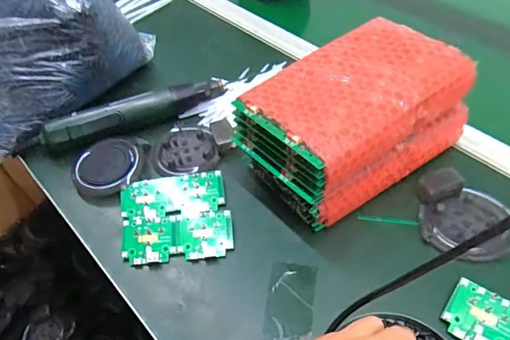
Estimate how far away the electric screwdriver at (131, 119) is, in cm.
54.8
